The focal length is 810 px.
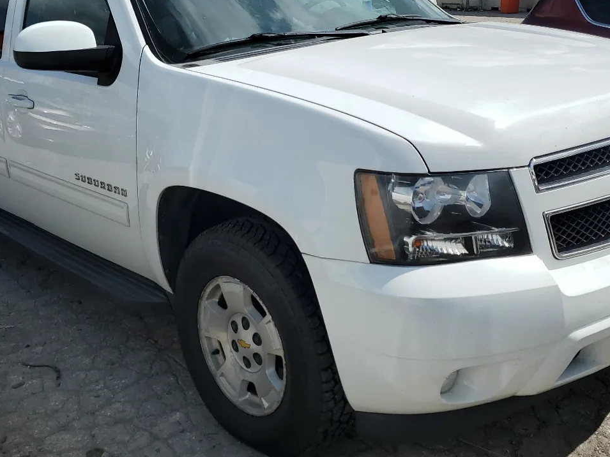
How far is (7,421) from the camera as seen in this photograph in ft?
11.0

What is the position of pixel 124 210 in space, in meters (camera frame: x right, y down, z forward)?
(-0.75, -0.08, 3.36)

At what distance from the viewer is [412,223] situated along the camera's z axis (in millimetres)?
2323

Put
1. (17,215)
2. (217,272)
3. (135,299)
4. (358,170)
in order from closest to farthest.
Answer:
(358,170) < (217,272) < (135,299) < (17,215)

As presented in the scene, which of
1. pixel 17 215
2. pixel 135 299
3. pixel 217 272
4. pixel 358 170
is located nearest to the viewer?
pixel 358 170

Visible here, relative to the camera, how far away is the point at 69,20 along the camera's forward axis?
369 cm

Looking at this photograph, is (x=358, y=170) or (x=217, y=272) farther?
(x=217, y=272)

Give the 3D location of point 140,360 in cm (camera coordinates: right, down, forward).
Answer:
(-77, 61, 384)

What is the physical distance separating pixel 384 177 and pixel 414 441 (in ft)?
2.75

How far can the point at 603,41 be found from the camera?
3.45 meters

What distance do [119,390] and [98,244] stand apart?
0.66 meters

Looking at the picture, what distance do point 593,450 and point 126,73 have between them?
2.26 metres

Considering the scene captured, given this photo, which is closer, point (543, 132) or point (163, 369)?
point (543, 132)

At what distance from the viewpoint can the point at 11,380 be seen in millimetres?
3685

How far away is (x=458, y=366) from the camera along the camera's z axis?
234cm

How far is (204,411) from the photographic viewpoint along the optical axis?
3.36m

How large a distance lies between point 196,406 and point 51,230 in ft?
4.31

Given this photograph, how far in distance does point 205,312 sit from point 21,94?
1669 millimetres

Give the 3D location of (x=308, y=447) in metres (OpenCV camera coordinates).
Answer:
(0.01, 0.73, 2.77)

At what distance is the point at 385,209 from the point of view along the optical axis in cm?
233

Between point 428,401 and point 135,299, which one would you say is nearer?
point 428,401

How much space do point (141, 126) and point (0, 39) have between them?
1.51m

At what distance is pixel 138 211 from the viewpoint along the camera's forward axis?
3261 millimetres
